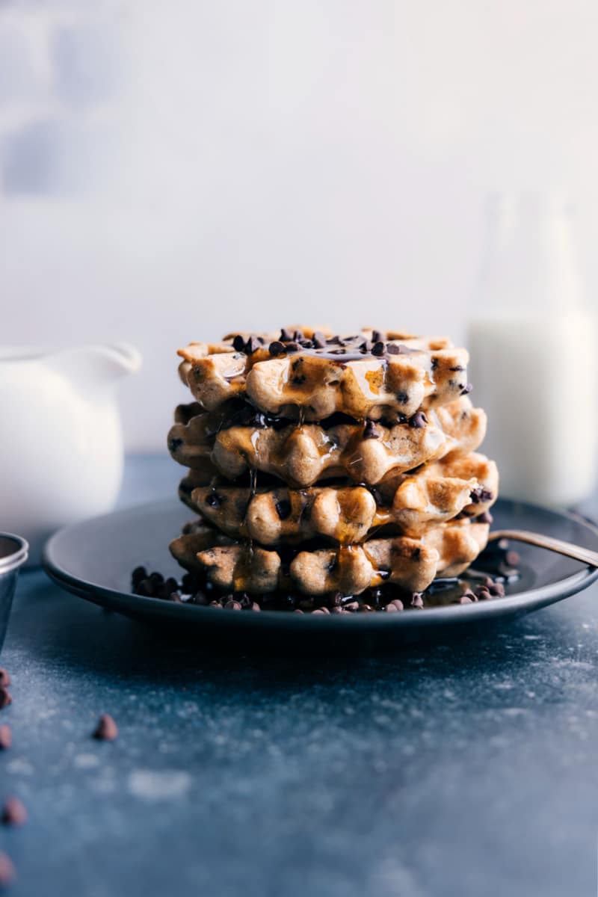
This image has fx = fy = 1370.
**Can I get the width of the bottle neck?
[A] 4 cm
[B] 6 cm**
A

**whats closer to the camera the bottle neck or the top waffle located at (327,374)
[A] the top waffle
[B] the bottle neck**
A

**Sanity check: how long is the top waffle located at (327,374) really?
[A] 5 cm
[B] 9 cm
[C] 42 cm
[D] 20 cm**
B

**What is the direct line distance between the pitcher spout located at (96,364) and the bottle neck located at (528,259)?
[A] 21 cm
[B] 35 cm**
A

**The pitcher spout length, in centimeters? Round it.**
4 cm.

